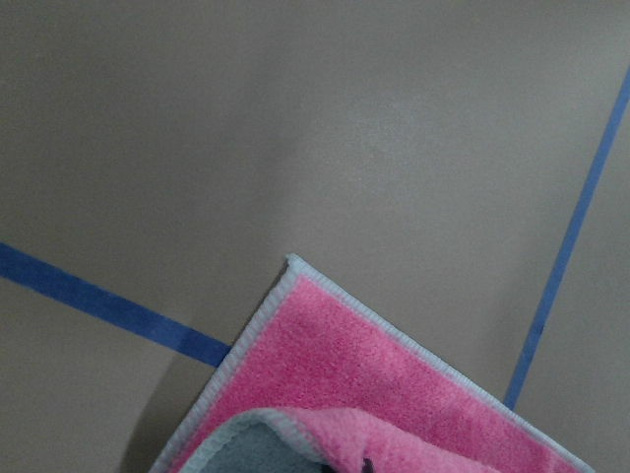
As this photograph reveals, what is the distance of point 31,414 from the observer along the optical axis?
16.0 centimetres

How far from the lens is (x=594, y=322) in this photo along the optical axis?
28.3cm

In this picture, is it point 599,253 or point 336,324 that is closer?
point 336,324

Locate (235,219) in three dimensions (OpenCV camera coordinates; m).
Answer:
(-0.033, -0.008, 0.189)

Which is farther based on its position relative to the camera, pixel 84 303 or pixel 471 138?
pixel 471 138

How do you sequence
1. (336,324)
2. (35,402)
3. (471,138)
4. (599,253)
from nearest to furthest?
(35,402), (336,324), (471,138), (599,253)

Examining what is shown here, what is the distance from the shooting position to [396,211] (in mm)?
221

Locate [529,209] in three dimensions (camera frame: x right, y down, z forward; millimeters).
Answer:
(121, -16, 257)

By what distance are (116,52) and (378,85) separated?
0.372 feet

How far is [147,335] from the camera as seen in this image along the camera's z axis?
17.6cm

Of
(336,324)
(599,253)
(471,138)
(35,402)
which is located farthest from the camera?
(599,253)

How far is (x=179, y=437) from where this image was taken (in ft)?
0.594

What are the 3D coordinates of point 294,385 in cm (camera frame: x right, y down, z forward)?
(-0.9, 6.5, 20.1)

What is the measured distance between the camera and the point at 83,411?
16.7cm

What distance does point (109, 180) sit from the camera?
0.553 ft

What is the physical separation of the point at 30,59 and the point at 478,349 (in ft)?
0.786

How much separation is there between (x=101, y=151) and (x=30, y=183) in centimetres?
2.6

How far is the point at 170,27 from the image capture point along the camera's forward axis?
0.176 meters

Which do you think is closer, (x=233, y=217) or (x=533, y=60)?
(x=233, y=217)

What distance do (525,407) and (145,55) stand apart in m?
0.263

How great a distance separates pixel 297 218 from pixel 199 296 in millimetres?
53

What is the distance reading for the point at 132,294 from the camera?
0.568ft

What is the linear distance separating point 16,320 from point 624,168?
1.105 ft
